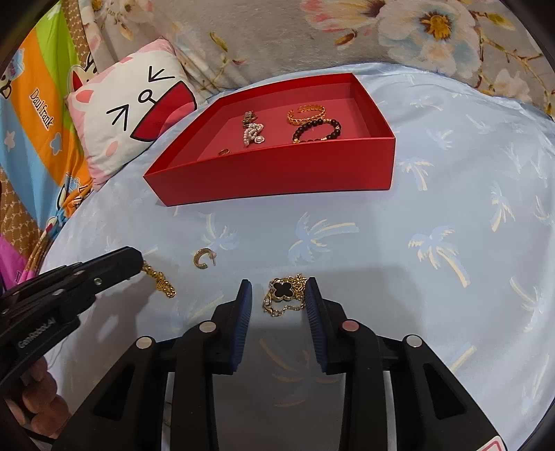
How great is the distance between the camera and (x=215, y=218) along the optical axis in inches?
7.52

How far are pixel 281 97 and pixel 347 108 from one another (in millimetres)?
118

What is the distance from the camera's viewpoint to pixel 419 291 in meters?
0.106

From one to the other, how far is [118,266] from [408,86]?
0.432m

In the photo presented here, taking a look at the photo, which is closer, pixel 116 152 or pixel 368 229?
pixel 368 229

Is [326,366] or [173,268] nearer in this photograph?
[326,366]

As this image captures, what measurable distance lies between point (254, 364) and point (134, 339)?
0.349 ft

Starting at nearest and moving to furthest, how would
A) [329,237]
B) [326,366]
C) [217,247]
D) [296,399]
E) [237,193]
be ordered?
[326,366] → [296,399] → [329,237] → [217,247] → [237,193]

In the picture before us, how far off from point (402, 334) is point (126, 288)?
0.745ft

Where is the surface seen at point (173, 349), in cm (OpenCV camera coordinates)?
(-4.1, 4.6, 6.8)

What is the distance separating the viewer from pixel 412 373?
0.160ft

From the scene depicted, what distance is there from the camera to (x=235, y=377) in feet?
0.335

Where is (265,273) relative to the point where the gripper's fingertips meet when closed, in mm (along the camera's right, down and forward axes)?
(-10, -9, 14)

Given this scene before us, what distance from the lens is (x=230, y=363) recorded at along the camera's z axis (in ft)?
0.211

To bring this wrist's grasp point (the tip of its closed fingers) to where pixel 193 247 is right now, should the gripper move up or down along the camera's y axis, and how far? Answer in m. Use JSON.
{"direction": "up", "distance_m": 0.025}

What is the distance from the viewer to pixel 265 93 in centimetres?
31.5

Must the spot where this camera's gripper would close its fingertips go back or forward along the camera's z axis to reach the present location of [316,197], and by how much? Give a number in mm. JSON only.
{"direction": "forward", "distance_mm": 46}

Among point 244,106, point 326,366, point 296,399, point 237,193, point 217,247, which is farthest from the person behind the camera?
point 244,106

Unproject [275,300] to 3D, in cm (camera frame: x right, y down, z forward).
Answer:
(-0.2, 4.1, 12.9)

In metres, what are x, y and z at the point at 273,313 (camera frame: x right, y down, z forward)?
(-0.003, 0.048, 0.123)

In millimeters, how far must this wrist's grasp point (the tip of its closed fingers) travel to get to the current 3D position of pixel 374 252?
67

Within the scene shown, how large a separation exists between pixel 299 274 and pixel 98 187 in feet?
1.829

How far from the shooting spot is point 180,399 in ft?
0.140

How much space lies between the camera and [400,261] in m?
0.122

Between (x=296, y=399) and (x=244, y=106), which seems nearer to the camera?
(x=296, y=399)

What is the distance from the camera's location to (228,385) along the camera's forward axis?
0.099 m

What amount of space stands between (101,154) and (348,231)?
21.69 inches
